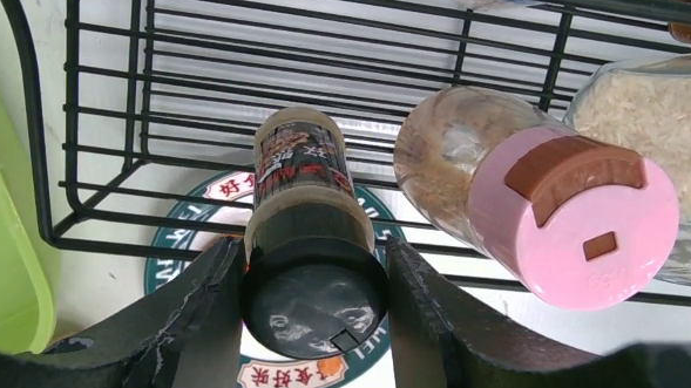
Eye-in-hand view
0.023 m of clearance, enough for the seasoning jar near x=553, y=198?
Nope
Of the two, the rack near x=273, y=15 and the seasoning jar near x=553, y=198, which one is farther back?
The rack
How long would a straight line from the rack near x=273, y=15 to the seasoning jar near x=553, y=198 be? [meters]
0.261 m
